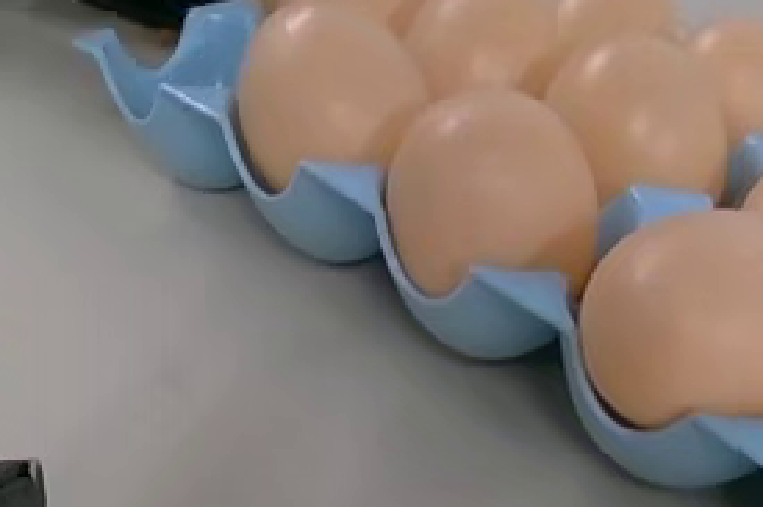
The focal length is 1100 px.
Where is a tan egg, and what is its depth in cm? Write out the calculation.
Position in the image: (711, 314)
Opposite edges: (704, 211), (723, 413)
Apparent span = √((723 − 704)² + (413 − 211)²) = 203 px
Actual span ≈ 3.6 cm
Depth = focal length × actual span ÷ apparent span = 1100 × 3.6 ÷ 203 = 19.5 cm
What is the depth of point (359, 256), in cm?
24.7
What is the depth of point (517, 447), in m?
0.214
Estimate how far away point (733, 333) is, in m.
0.180
